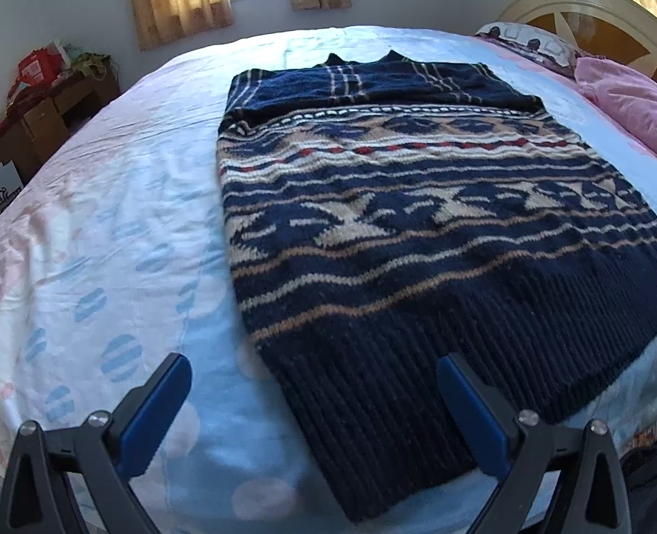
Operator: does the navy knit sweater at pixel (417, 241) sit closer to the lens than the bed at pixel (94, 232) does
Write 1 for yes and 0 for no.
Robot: 1
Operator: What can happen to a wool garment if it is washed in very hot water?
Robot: It can shrink
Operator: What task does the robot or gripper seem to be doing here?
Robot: Folding clothing
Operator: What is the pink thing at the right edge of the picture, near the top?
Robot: Pink bunched-up fabric, perhaps bedding
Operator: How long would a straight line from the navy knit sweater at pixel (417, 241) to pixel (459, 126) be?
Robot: 19.8 cm.
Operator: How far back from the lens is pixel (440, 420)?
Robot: 9.6 cm.
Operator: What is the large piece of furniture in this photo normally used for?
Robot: Sleeping
